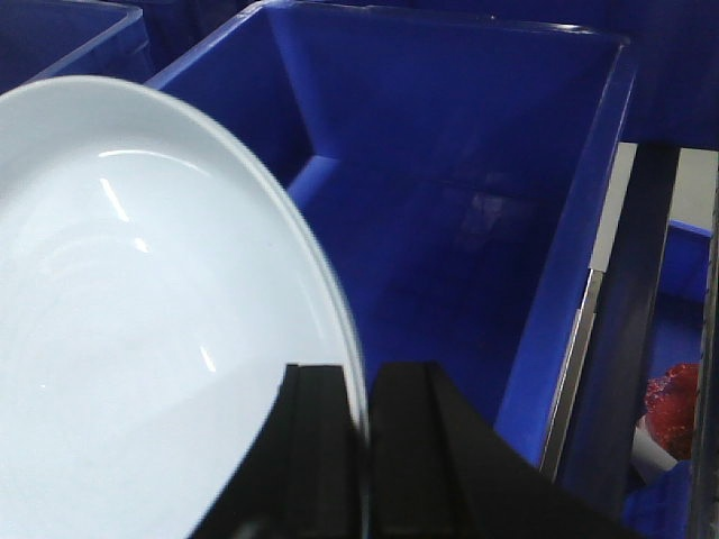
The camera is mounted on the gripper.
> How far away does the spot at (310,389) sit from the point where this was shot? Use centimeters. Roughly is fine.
approximately 11 cm
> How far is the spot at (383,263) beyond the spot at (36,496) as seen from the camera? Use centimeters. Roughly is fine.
approximately 36 cm
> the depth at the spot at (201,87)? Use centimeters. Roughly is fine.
approximately 50 cm
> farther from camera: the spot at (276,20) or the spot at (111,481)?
the spot at (276,20)
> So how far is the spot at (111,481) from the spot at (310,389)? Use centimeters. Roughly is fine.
approximately 9 cm
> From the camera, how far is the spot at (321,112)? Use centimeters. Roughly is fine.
approximately 61 cm
